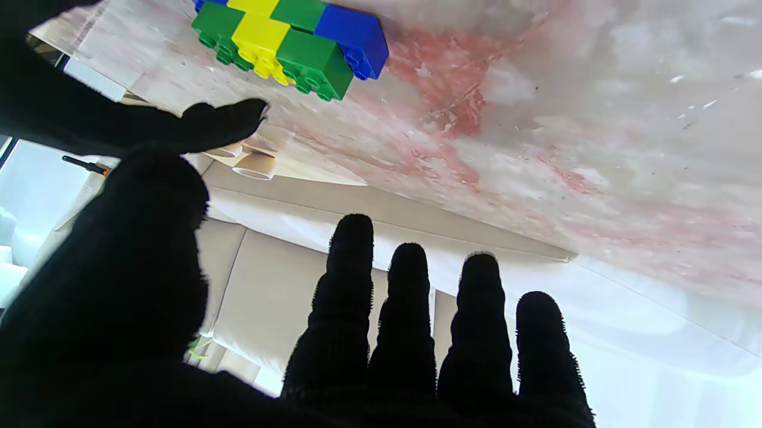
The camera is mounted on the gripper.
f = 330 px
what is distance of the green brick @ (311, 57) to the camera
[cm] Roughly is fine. 18 centimetres.
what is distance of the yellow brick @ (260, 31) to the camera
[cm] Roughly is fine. 19 centimetres.
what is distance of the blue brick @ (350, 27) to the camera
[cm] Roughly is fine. 17 centimetres.
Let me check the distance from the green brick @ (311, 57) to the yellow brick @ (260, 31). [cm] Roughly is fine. 4 centimetres.
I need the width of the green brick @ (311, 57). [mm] 43 millimetres.
